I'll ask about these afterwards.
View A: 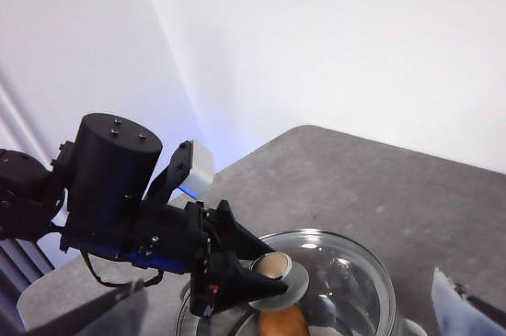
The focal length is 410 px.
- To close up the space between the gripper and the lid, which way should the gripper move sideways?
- right
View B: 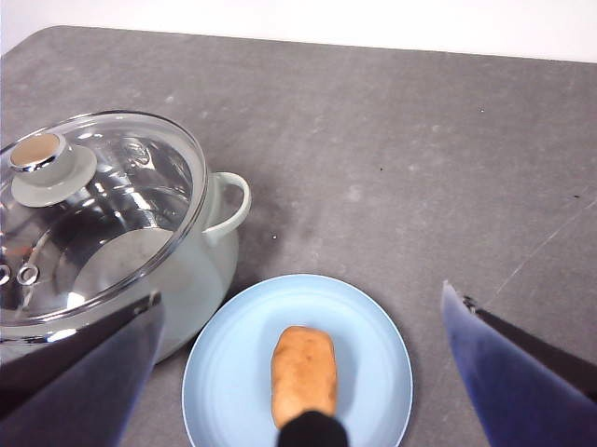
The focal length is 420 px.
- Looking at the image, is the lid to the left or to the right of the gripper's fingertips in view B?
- left
